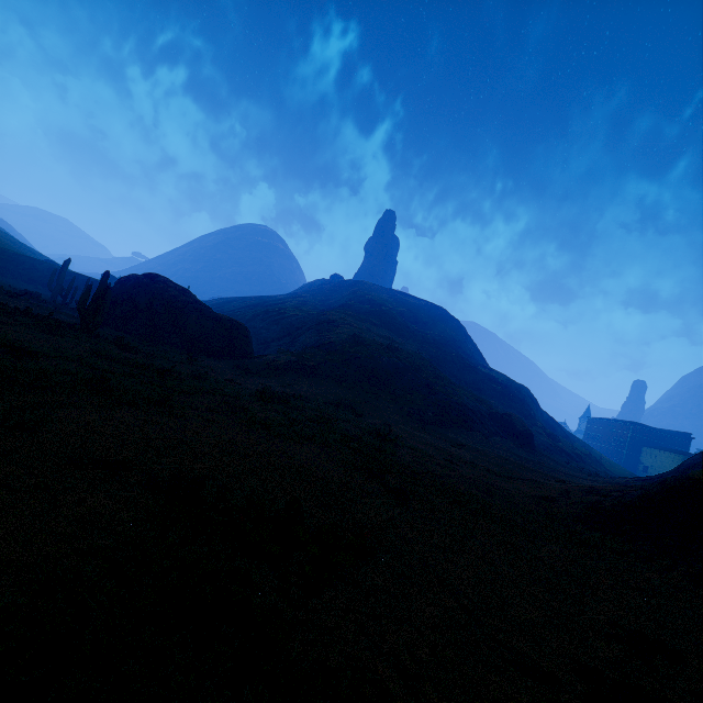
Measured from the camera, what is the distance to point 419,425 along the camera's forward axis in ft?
77.2

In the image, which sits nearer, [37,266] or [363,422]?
[363,422]

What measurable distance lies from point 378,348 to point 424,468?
25048mm

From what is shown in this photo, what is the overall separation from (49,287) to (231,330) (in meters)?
26.7

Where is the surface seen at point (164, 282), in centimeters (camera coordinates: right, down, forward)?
(-1406, -515, 2639)

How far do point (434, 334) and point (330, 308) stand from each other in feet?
65.4

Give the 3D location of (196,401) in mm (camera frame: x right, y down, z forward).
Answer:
(-4170, 1341, 9430)

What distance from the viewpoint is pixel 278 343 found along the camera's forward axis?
4512cm

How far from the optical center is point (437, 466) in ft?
37.5

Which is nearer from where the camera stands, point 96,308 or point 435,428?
point 96,308

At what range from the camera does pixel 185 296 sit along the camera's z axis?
87.0 feet

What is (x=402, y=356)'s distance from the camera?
125 feet

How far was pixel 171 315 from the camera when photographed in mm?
24766

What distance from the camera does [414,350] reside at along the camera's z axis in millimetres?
49938

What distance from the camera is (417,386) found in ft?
106

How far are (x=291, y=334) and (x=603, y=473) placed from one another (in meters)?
44.2

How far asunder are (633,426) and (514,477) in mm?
83021

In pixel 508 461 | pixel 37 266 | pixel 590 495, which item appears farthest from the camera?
pixel 37 266

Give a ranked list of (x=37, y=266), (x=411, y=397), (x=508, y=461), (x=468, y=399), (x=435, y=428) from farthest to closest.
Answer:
(x=37, y=266) → (x=468, y=399) → (x=411, y=397) → (x=435, y=428) → (x=508, y=461)

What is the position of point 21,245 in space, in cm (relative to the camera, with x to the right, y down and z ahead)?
(-6620, -2126, 7050)

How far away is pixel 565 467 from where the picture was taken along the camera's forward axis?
33500 mm

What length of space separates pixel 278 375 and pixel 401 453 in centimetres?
1454

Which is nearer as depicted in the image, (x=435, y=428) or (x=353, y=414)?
(x=353, y=414)
